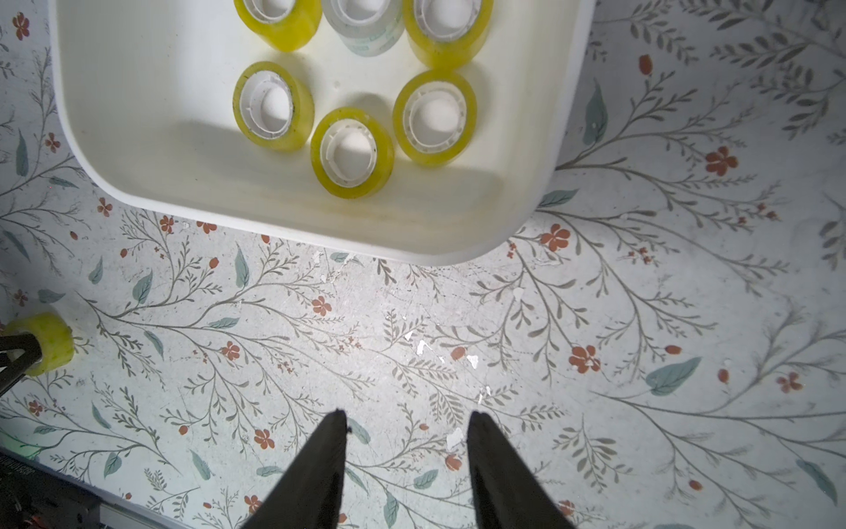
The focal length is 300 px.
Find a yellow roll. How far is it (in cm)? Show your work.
Pixel: (350, 142)
Opposite edges: (311, 153), (394, 153)
Apparent span = 394 − 311 = 83 px
Physical span ≈ 5.0 cm
Distance from the camera = focal length × physical span ÷ apparent span = 300 × 5.0 ÷ 83 = 18.1 cm
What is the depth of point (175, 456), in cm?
26.7
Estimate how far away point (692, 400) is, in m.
0.185
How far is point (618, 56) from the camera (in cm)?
16.3
